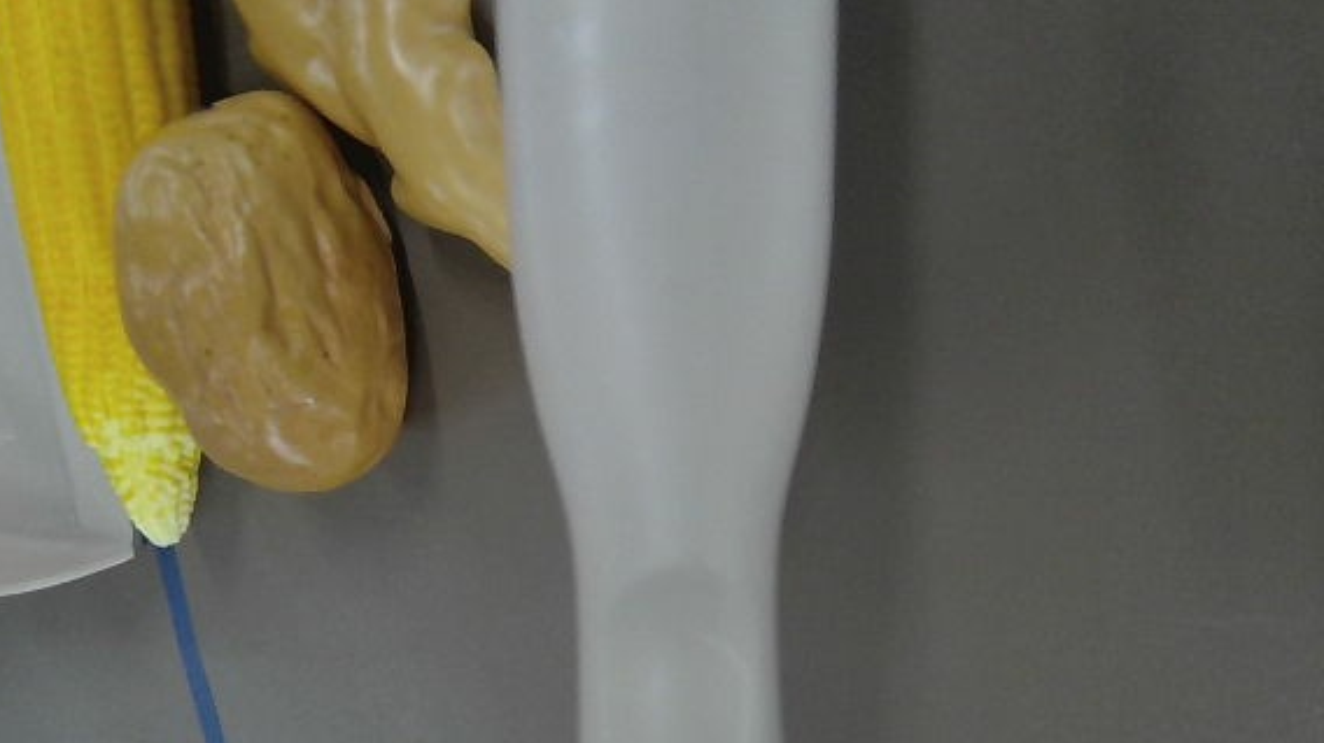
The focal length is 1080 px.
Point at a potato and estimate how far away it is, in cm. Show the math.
Location: (255, 245)
Edges: (178, 122), (355, 476)
Apparent size = sqrt((355 - 178)^2 + (476 - 122)^2) = 396 px
True size: about 8.8 cm
Distance = focal length * true size / apparent size = 1080 * 8.8 / 396 = 24.0 cm
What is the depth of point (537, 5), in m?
0.127
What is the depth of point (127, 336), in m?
0.254
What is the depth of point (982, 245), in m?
0.203
